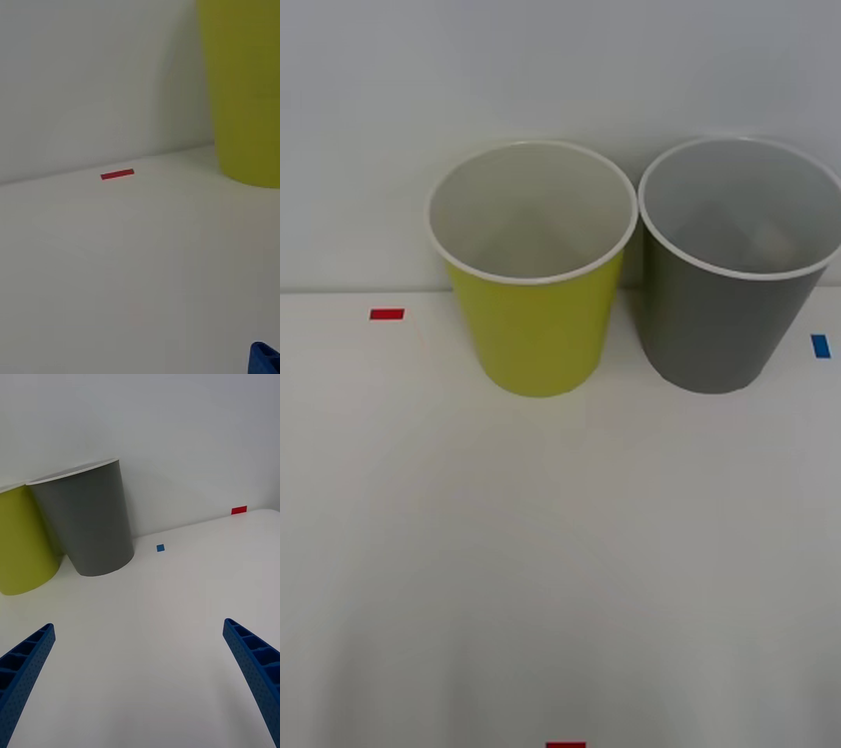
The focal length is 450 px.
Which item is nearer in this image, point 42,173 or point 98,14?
point 98,14

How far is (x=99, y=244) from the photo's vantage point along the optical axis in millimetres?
477

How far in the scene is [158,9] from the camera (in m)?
0.595

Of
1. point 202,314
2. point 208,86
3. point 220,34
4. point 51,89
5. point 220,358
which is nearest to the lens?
point 220,358

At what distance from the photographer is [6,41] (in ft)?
1.895

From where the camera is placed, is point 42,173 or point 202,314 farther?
point 42,173

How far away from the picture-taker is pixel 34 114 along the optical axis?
62.5 centimetres

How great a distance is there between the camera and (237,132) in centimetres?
53.7

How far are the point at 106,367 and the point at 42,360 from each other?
0.052 m

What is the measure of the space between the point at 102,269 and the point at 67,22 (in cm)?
32.6

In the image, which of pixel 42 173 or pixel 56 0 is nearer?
pixel 56 0

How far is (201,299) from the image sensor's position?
0.376 metres

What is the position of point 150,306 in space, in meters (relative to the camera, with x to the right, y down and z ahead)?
(0.009, 0.101, 0.375)

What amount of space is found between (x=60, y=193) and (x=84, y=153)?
3.35 inches

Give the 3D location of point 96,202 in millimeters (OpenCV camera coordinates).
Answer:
(-55, 20, 569)

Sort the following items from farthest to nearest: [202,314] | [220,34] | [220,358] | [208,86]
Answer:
[208,86]
[220,34]
[202,314]
[220,358]

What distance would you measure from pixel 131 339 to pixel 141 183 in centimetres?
28.7

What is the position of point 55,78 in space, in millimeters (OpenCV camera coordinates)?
(-113, -144, 609)

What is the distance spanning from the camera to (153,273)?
418 mm

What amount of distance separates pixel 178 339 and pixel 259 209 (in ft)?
0.691

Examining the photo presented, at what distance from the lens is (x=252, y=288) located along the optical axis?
383mm

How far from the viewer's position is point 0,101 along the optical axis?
0.609 m

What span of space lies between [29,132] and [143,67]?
17.9 centimetres
